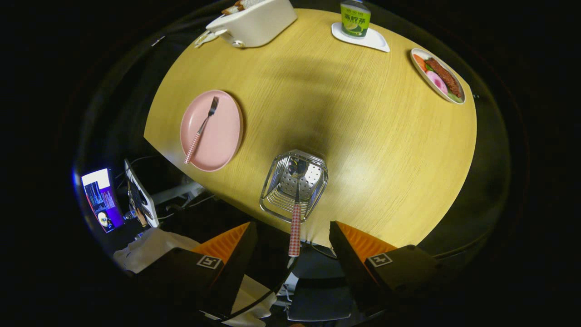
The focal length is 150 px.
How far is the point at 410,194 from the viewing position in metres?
0.250

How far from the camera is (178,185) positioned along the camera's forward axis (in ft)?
3.840

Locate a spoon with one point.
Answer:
(295, 225)

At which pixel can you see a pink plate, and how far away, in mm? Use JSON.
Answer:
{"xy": [222, 136], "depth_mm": 299}

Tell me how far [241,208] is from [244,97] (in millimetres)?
292

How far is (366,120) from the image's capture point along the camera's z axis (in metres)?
0.245

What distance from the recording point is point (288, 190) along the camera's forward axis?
28.4 centimetres

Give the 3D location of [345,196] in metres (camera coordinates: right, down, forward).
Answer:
(0.100, 0.062, 0.276)

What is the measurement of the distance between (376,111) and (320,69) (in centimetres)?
15.2

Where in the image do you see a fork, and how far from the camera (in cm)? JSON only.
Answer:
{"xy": [202, 129], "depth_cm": 30.2}

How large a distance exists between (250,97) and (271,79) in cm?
6.5

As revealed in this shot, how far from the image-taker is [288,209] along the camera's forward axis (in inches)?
11.59

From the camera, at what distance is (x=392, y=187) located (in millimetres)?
256

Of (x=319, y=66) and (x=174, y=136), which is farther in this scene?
(x=174, y=136)

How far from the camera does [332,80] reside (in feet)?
0.790

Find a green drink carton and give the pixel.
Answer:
[355, 19]

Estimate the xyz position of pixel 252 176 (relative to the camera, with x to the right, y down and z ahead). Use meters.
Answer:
(-0.090, 0.018, 0.306)

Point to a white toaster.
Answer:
(254, 22)

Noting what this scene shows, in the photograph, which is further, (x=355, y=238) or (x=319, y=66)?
(x=319, y=66)

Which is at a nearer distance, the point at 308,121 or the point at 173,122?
the point at 308,121

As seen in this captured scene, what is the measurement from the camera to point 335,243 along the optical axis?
120 millimetres

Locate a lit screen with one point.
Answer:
[100, 200]

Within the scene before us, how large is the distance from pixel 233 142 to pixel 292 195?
0.180m
